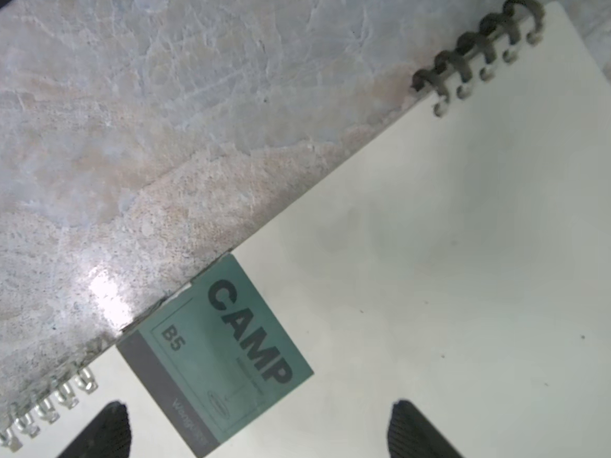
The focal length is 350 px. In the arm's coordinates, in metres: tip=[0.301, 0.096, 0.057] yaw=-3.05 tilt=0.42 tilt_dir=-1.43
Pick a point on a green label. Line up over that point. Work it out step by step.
Green label: pixel (213, 355)
Going straight down, the gripper lands at: (261, 338)
Gap right in the image ≈ -0.021 m
Gap up in the image ≈ -0.007 m
Image right, in the arm's axes = (cos(yaw), sin(yaw)) = (cos(-3.05), sin(-3.05)) = (-0.996, -0.091)
Image up, in the arm's axes = (-sin(yaw), cos(yaw)) = (0.091, -0.996)
Move = gap right × image right + gap up × image up = -0.021 × (-0.996, -0.091) + (-0.007) × (0.091, -0.996) = (0.020, 0.009) m
Goal = tip + move = (0.301, 0.096) + (0.020, 0.009) = (0.321, 0.105) m
Distance to move = √(0.020² + 0.009²) = 0.022 m
Lined up already (within 0.02 m)? 0.022 ≥ 0.02, so no
